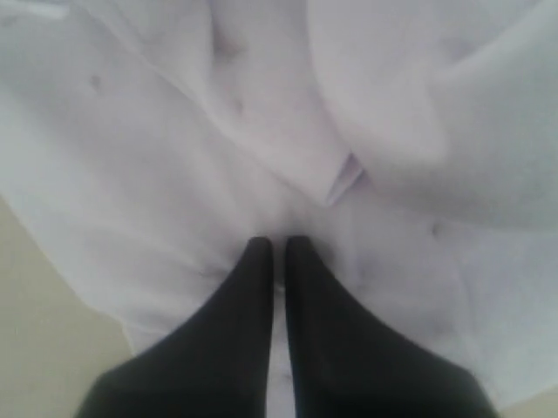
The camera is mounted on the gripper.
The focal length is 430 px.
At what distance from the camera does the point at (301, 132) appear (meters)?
0.120 meters
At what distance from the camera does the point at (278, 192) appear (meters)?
0.125 meters
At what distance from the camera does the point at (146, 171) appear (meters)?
0.125 meters
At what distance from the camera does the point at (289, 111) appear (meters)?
0.118 meters
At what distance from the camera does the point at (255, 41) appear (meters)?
0.114 meters
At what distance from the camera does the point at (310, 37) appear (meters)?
0.112 meters
